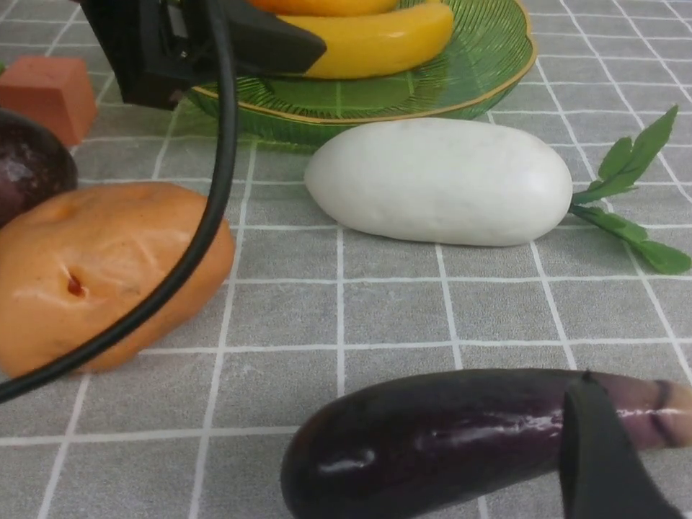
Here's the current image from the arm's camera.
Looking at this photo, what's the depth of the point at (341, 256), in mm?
313 mm
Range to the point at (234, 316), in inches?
11.2 in
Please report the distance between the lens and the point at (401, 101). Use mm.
422 mm
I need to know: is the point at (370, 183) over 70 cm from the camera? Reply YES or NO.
NO
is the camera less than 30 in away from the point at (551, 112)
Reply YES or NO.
YES
